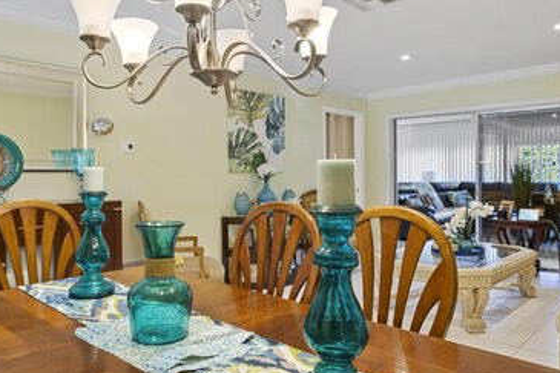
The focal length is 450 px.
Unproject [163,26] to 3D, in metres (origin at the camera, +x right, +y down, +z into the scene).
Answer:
(-0.95, -1.29, 3.57)

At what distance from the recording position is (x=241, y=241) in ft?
6.00

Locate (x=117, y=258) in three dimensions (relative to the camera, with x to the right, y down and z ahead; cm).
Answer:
(-119, 52, 322)

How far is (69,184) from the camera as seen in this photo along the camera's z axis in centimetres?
331

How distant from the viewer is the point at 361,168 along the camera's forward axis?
6712 millimetres

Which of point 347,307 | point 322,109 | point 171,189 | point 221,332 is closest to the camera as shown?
point 347,307

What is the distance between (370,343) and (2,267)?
4.57 feet

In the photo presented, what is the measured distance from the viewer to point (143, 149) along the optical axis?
12.5 ft

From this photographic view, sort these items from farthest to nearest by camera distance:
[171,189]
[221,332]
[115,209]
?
1. [171,189]
2. [115,209]
3. [221,332]

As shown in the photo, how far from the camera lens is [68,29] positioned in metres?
3.33

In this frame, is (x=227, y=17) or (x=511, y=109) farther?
(x=511, y=109)

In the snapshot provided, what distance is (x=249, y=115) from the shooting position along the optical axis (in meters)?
4.88

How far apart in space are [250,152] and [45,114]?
2.20 meters

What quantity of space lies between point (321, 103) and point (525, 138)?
248 cm

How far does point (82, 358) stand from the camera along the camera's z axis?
3.34ft

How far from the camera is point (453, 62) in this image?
16.5 ft

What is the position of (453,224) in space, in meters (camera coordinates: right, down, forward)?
(1.52, 0.34, 4.15)

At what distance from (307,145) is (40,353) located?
4.88m

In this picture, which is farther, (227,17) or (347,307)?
(227,17)

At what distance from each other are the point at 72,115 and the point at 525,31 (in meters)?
3.80

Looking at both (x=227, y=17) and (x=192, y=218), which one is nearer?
(x=227, y=17)

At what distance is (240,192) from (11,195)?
7.44ft

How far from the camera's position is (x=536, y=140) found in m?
5.59
